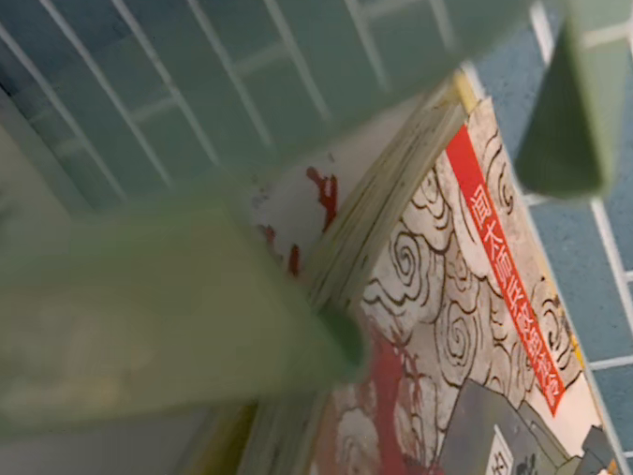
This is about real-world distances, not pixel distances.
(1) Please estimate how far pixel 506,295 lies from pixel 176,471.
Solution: approx. 109 millimetres
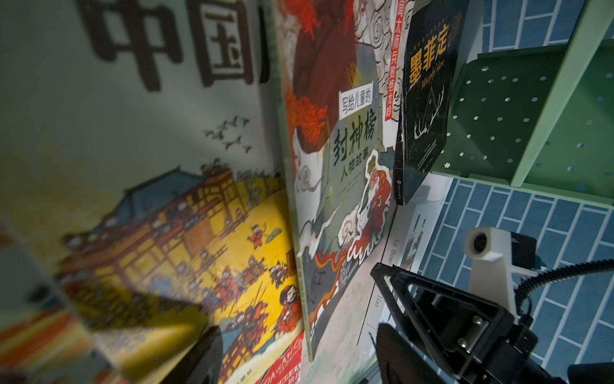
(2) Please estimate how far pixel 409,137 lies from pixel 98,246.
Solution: approx. 289 millimetres
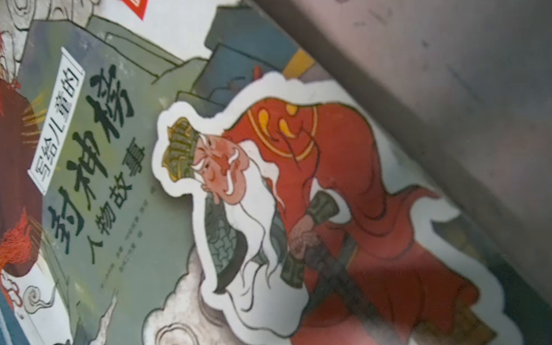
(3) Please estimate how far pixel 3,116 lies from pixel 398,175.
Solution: approx. 175 millimetres
